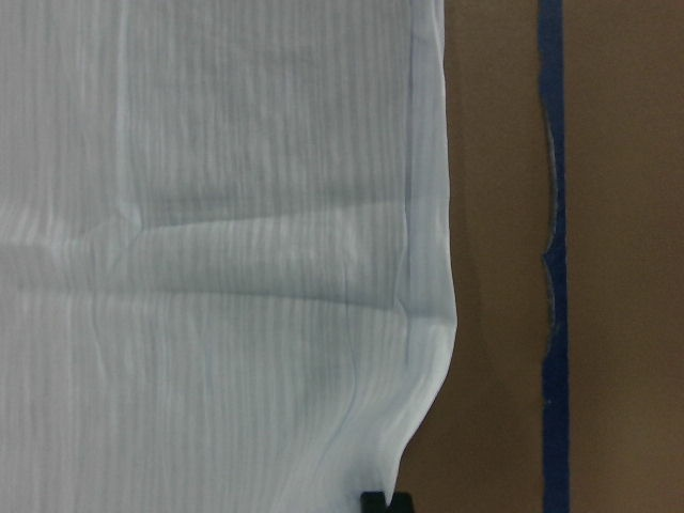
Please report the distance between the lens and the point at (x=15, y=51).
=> Approximately 0.209 m.
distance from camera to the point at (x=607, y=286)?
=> Approximately 0.189 m.
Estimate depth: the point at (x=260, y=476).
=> Approximately 0.197 m.
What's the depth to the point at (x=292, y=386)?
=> Approximately 0.197 m.
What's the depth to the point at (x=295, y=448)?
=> Approximately 0.196 m.
